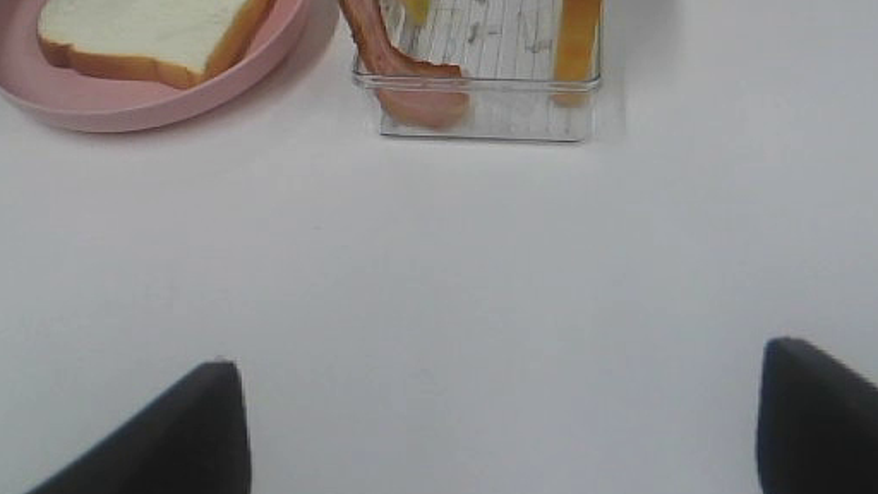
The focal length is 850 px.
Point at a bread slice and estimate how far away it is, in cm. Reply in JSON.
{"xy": [151, 16], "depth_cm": 52.1}
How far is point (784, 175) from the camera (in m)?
0.46
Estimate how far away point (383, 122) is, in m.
0.48
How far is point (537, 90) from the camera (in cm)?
45.2
